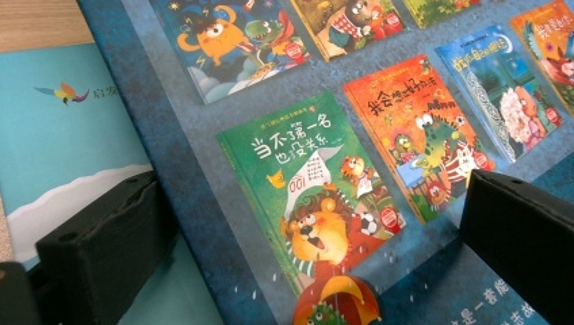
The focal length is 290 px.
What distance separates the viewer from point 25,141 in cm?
9.3

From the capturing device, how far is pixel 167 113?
0.076 metres

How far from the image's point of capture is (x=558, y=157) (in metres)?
0.102

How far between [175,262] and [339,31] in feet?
0.282

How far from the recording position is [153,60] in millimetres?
80

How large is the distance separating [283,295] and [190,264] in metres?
0.029

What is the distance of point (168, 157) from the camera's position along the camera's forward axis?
0.240 feet

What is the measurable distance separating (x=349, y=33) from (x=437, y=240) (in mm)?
69

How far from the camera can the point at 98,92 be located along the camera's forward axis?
10.8 centimetres

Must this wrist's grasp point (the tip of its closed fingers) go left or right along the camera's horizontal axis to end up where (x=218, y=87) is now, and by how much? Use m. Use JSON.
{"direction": "left", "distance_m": 0.029}

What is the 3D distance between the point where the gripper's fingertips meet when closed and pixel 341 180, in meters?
0.034

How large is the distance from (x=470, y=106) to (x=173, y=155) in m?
0.095

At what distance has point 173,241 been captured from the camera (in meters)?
0.082

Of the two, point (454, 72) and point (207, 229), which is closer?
point (207, 229)

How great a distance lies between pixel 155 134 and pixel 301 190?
1.57 inches

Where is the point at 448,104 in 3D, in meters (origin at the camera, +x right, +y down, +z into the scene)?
(0.053, -0.019, 0.096)

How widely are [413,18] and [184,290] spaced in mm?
116

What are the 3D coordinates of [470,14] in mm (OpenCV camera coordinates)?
(71, -58, 113)

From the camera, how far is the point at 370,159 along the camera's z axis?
0.276ft

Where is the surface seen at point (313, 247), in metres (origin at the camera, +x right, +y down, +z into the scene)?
(0.006, 0.021, 0.074)

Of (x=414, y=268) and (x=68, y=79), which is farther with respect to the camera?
(x=68, y=79)

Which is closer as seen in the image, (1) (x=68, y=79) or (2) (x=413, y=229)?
(2) (x=413, y=229)

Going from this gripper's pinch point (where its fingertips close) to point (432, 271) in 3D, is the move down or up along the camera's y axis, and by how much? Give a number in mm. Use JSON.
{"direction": "down", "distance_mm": 22}

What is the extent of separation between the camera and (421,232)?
0.269ft

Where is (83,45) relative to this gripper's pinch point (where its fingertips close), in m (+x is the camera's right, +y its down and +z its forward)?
(-0.090, -0.054, 0.000)
